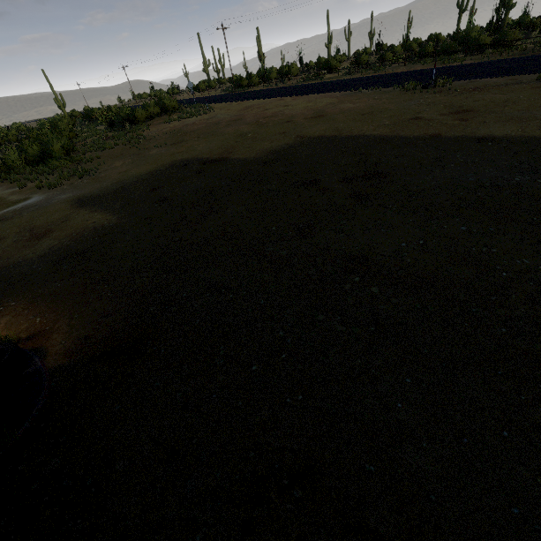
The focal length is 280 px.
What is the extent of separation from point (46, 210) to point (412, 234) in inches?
490

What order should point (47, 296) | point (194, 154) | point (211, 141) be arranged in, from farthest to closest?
point (211, 141), point (194, 154), point (47, 296)

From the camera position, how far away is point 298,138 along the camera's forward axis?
12667 mm

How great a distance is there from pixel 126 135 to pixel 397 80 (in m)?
21.6

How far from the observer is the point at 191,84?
3033 centimetres

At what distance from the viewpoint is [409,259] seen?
4.60 m

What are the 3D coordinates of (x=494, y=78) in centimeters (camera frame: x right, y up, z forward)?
(1182, 1010, 1470)

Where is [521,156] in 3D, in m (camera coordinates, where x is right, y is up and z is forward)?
(6.25, 2.84, 6.97)

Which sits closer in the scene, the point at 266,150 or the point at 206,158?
the point at 266,150

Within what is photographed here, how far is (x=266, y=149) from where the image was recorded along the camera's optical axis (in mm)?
12036

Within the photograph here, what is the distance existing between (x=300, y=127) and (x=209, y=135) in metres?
6.28

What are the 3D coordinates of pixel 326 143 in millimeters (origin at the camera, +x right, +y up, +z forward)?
(2251, 5055, 11149)

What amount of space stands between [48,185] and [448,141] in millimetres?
17283

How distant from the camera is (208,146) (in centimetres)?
1500

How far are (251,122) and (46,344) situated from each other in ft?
57.7

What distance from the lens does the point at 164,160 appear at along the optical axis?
1442cm

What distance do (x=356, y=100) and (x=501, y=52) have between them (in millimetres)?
14752

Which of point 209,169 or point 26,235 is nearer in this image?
point 26,235

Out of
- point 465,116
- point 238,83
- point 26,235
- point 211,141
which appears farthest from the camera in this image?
point 238,83

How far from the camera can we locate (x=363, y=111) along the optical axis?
48.0 ft

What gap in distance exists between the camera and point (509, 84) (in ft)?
43.0

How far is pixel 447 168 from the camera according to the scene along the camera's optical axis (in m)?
7.18

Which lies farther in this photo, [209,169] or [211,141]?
[211,141]
